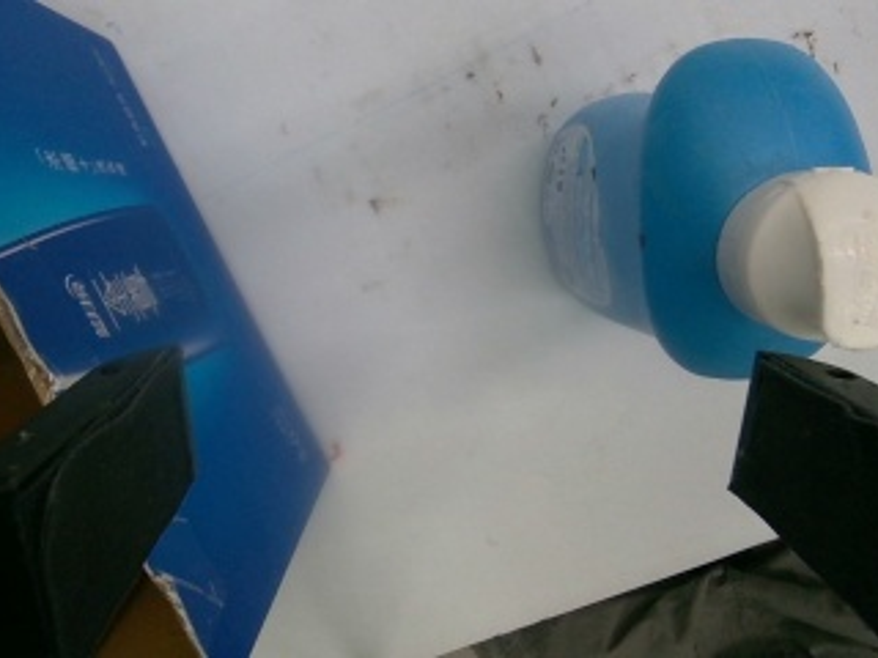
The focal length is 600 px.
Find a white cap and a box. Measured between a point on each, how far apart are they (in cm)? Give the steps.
White cap: pixel (819, 250), depth ≈ 10.6 cm
Box: pixel (23, 264), depth ≈ 16.3 cm
Offset across the image ≈ 17.9 cm
Depth offset = 16.3 − 10.6 = 5.7 cm
Total distance = √(offset across the image² + depth offset²) = √(17.9² + 5.7²) = 18.8 cm
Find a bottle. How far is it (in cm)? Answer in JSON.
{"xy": [733, 239], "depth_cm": 12.0}
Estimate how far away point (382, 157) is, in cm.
29.4
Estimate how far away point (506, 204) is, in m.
0.296
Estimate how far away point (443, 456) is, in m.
0.328
